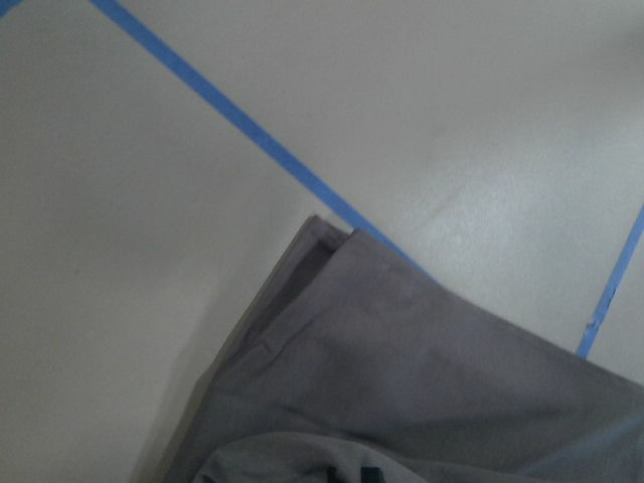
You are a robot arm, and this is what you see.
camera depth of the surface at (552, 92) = 35.3 cm
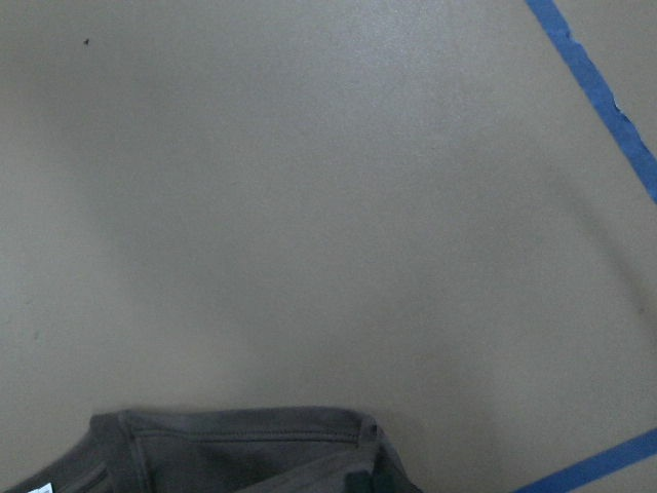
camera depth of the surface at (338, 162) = 24.4 cm
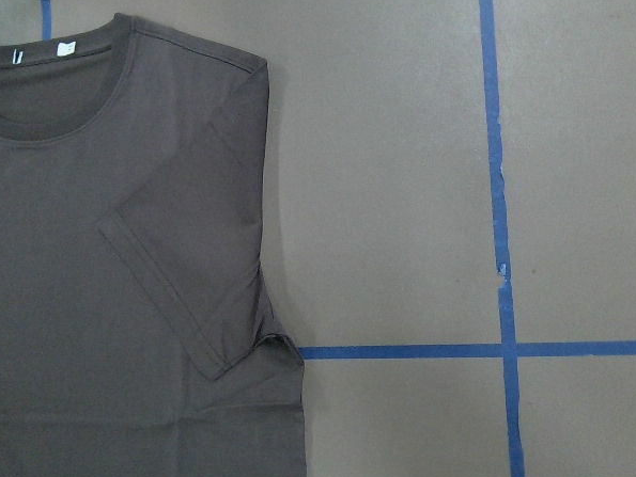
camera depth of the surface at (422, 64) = 39.4 cm
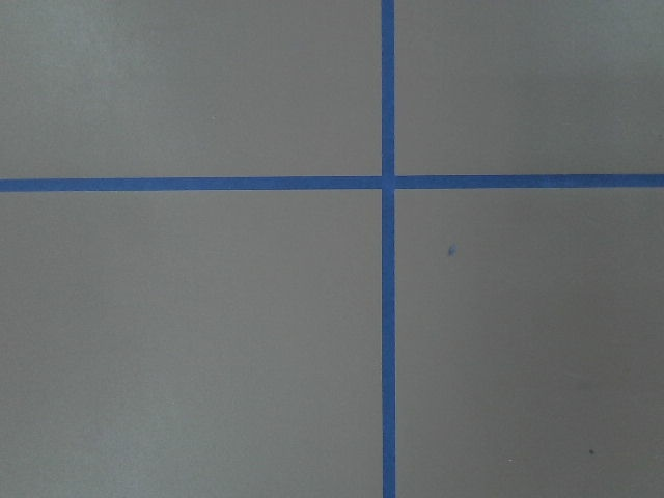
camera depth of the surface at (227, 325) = 37.7 cm
